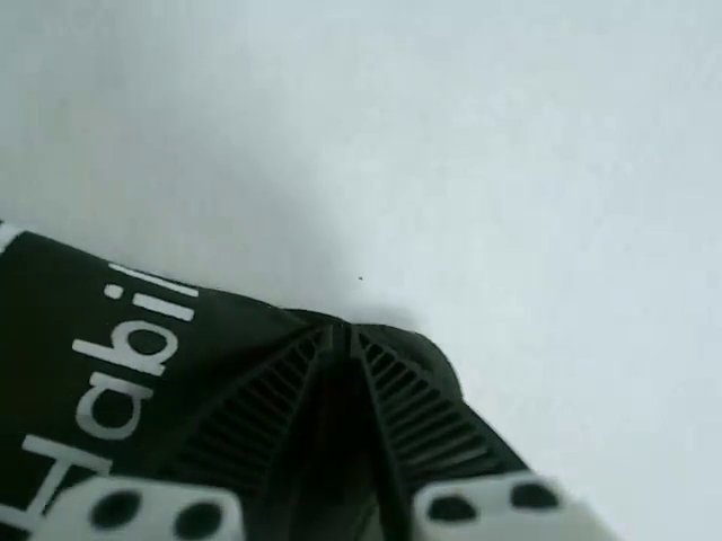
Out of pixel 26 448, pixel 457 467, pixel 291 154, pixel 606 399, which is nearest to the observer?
pixel 457 467

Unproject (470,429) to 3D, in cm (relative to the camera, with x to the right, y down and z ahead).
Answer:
(1.8, 2.9, 9.4)

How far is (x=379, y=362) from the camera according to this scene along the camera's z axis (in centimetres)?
11.5

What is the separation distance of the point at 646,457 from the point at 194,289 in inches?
6.05

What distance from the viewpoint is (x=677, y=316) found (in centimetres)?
17.4

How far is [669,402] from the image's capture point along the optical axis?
0.173 metres

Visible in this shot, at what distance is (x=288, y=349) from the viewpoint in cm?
11.9

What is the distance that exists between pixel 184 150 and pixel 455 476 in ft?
0.312

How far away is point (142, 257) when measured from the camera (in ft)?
0.397

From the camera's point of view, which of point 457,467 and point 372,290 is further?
point 372,290

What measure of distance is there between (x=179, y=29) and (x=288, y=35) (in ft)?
0.086

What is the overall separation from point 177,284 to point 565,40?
13.5cm

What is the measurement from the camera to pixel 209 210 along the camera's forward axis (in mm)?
125

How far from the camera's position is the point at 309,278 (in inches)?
5.25

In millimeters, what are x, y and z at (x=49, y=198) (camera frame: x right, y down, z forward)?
(-73, -16, 114)

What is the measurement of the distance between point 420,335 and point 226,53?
0.089 m

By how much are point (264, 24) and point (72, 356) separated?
0.092 meters

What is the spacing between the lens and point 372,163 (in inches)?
5.46

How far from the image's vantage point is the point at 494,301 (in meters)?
0.151

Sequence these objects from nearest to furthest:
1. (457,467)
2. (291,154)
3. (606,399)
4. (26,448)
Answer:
(457,467) < (26,448) < (291,154) < (606,399)

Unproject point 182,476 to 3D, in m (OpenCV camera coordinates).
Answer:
(-0.030, 0.033, 0.081)

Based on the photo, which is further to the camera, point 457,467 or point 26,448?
point 26,448

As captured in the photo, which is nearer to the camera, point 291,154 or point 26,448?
point 26,448
